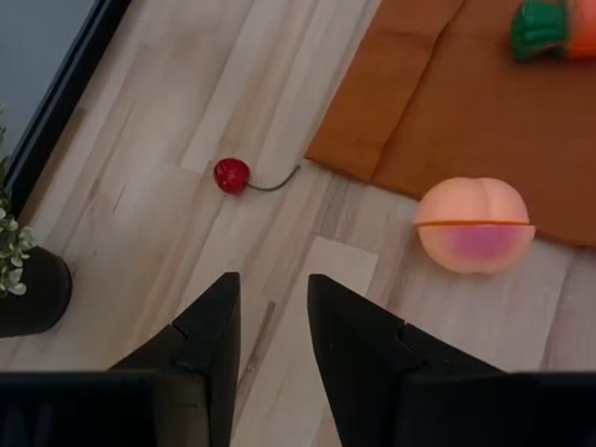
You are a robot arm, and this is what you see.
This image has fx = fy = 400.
Input: To drag the carrot at (579,29) away from the stem at (258,188), should I pull it leftward in the picture?
Output: no
Input: If we want the carrot at (579,29) and the stem at (258,188) less likely to touch, which way should the carrot at (579,29) be nudged sideways in the picture, left or right?
Output: right
